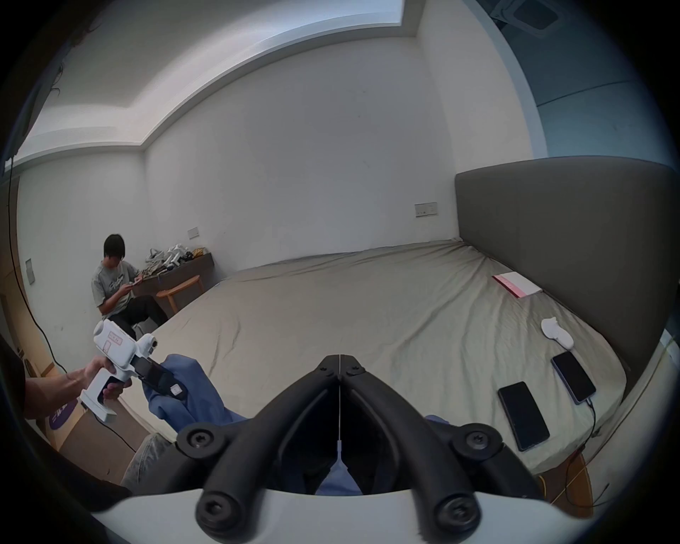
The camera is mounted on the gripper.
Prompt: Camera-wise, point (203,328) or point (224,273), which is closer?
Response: Point (203,328) is nearer the lens.

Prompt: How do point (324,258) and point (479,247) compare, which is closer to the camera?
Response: That's point (479,247).

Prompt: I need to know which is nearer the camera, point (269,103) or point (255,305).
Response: The closer one is point (255,305).

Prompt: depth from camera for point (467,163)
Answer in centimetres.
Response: It's roughly 104.3 cm from the lens.

